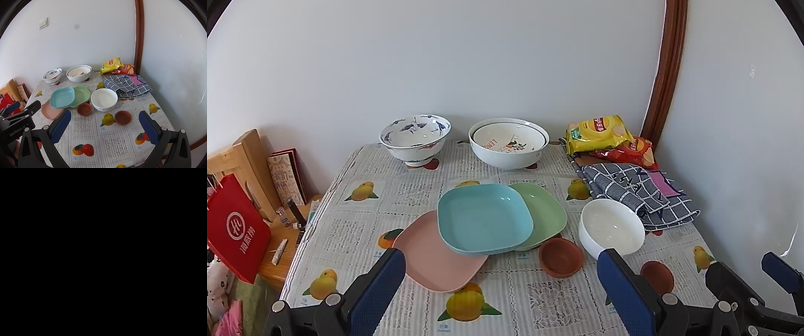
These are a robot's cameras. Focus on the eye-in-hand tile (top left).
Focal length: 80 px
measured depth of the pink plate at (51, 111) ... 34.9 cm
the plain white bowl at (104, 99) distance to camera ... 39.7 cm
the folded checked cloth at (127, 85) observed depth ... 47.3 cm
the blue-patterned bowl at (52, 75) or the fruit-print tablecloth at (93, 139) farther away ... The blue-patterned bowl
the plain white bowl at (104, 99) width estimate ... 12.4 cm
